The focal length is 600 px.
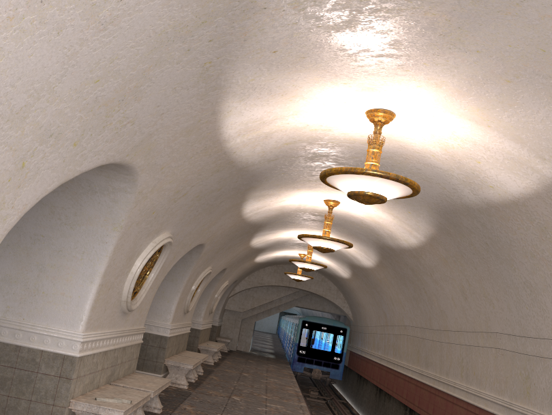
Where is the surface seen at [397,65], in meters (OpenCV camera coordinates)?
(1.01, -1.17, 5.10)

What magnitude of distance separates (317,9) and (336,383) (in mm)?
26204

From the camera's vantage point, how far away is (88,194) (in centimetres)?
609

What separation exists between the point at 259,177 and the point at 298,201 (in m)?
2.67

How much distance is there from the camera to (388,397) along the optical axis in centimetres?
1709

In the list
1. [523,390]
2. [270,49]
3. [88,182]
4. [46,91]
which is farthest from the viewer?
[523,390]

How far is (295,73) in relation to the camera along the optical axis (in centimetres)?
519

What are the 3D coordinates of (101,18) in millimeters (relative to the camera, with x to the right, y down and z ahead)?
(-934, -1010, 3223)

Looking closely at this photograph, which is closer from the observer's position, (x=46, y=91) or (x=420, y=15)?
(x=46, y=91)

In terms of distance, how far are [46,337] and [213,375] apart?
9.54m

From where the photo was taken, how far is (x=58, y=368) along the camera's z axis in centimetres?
641

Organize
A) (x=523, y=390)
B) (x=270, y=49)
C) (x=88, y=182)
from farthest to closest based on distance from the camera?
(x=523, y=390) → (x=88, y=182) → (x=270, y=49)

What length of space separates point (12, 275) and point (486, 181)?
17.6 ft

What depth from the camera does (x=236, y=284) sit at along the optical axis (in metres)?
24.3

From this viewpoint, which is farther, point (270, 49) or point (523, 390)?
point (523, 390)

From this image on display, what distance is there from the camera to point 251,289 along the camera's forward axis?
84.9ft

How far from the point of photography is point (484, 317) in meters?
9.63

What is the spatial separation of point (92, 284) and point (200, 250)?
17.3 ft

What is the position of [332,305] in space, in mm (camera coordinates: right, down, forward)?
(2538, 4426, 27340)

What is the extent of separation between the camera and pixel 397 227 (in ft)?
36.1

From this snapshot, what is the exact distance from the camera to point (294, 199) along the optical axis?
1097 cm

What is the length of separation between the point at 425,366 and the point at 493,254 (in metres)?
5.92

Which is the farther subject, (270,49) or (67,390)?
(67,390)
